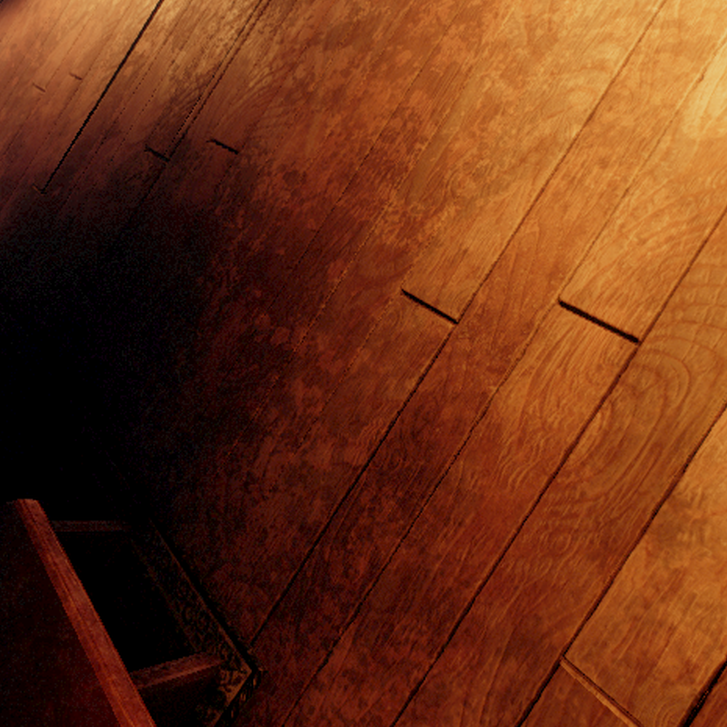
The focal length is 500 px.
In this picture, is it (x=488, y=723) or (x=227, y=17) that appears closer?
(x=488, y=723)

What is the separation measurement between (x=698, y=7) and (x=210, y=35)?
95.5 inches

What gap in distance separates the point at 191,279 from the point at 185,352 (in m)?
0.35

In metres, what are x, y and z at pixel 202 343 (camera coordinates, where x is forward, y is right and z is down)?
(2.14, -0.66, -0.09)

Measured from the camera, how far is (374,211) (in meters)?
1.84

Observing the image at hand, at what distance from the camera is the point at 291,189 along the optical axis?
2113 millimetres

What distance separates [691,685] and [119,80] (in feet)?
13.0

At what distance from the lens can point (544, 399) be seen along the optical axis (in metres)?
1.33

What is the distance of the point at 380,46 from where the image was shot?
6.79 feet

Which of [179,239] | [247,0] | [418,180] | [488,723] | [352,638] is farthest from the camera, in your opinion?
[247,0]

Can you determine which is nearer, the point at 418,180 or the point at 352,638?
the point at 352,638

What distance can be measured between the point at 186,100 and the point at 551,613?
290 centimetres

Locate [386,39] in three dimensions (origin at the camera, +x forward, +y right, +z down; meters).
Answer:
(2.06, 0.10, -1.35)

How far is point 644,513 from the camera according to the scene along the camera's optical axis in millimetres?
1139

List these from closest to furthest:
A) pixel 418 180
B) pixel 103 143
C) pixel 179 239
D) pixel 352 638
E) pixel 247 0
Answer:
pixel 352 638 < pixel 418 180 < pixel 179 239 < pixel 247 0 < pixel 103 143

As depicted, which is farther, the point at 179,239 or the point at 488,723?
the point at 179,239

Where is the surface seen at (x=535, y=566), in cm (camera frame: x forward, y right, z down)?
(124, 44, 51)

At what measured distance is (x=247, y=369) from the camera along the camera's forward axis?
1961mm

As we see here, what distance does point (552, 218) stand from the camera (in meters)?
1.46

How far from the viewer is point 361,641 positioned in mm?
1432

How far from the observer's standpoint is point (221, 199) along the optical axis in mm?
2348

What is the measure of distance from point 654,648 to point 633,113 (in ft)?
4.67

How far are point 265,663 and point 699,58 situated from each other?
2.21 meters
